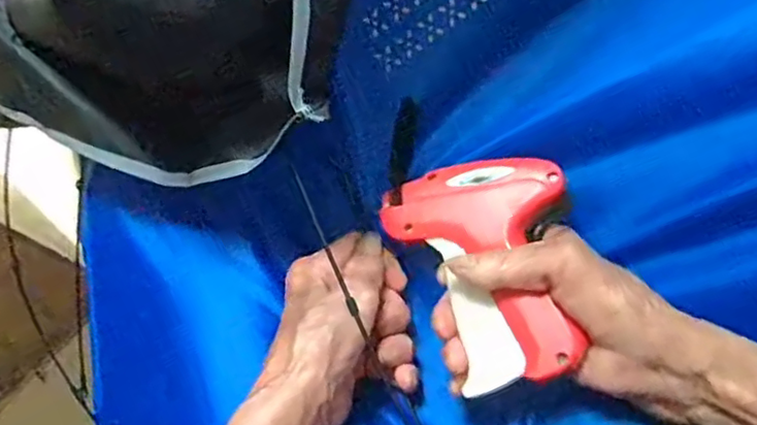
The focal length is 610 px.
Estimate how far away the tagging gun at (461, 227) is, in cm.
32.5
